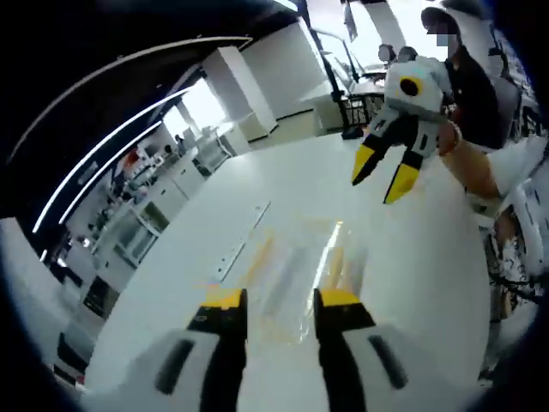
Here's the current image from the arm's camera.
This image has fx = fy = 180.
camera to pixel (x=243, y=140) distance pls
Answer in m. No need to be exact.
3.2 m

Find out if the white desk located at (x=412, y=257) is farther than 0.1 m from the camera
yes

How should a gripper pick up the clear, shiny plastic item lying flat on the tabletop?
Pinch it gently by an edge or a raised fold, since it looks thin and flexible.

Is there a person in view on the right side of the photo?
Yes, a person in dark clothing is at the upper right.

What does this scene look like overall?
A wide-angle camera looks across a large white table in a bright indoor workspace, with gripper fingers at the bottom edge. A clear plastic item and a thin white strip lie on the table, and a second gripper with yellow tips is held over it at the upper right. Counters with assorted items and long ceiling lights are visible in the background.

